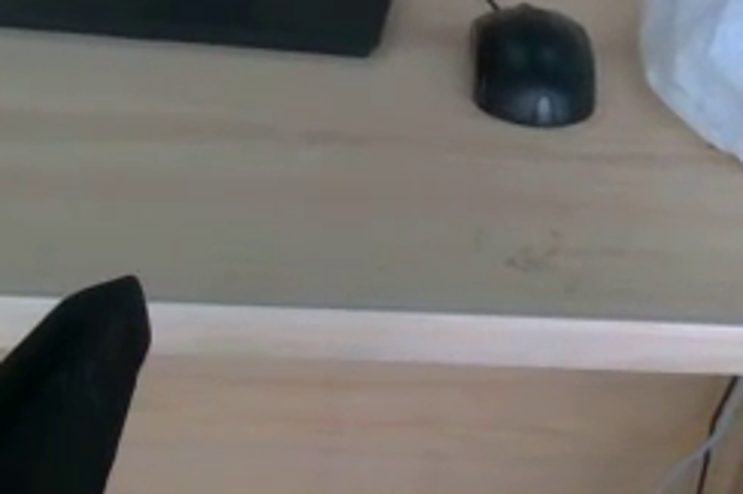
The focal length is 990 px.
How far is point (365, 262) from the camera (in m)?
0.31
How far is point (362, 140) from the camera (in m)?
0.38
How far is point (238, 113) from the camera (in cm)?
38.8
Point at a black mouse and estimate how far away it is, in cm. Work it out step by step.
Position in the image: (532, 43)
Opposite edges: (474, 66), (595, 66)
Apparent span = 595 - 474 = 121 px
True span: about 5.0 cm
Distance = focal length * true span / apparent span = 990 * 5.0 / 121 = 40.9 cm
